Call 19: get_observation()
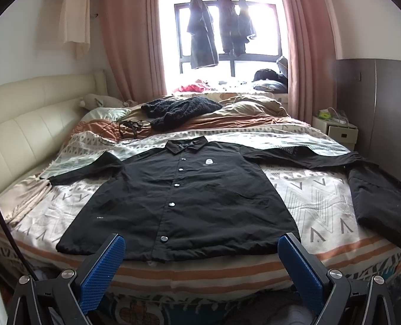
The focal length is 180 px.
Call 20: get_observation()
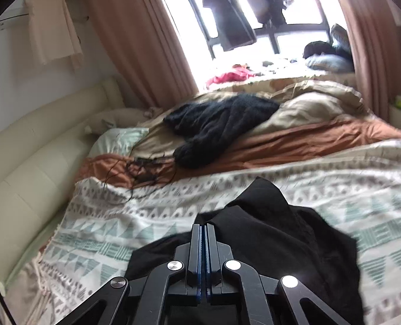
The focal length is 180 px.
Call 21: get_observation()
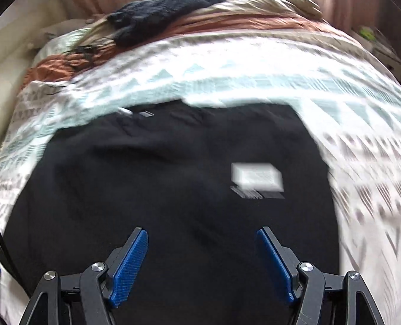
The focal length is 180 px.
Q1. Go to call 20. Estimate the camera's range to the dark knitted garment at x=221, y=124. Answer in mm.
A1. Approximately 721 mm.

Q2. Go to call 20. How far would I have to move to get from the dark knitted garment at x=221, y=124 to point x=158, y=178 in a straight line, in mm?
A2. Approximately 341 mm.

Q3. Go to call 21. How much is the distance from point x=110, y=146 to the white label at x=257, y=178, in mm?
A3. Approximately 206 mm.

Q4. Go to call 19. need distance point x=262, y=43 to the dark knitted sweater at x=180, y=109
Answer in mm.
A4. Approximately 2059 mm.

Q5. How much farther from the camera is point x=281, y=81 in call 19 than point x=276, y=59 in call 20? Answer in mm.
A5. 269 mm.

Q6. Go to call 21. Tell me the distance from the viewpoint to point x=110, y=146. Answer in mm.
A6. Approximately 246 mm.

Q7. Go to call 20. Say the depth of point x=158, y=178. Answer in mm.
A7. Approximately 746 mm.

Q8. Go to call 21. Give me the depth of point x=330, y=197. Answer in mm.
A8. Approximately 161 mm.

